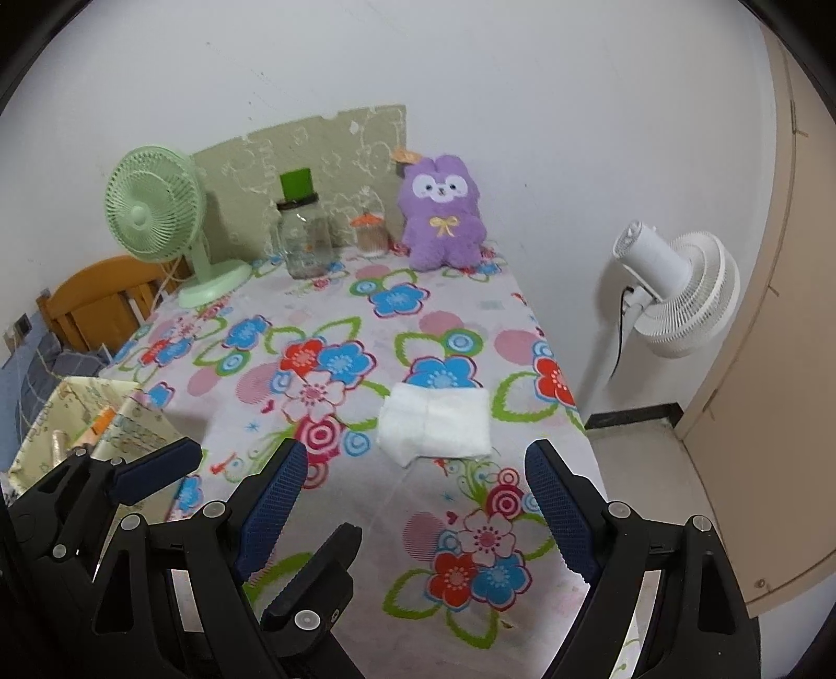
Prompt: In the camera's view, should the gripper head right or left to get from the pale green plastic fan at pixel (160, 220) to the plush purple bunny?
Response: right

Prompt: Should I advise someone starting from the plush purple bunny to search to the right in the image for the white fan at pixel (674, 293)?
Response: yes

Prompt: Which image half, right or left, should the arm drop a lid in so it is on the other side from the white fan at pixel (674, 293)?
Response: left

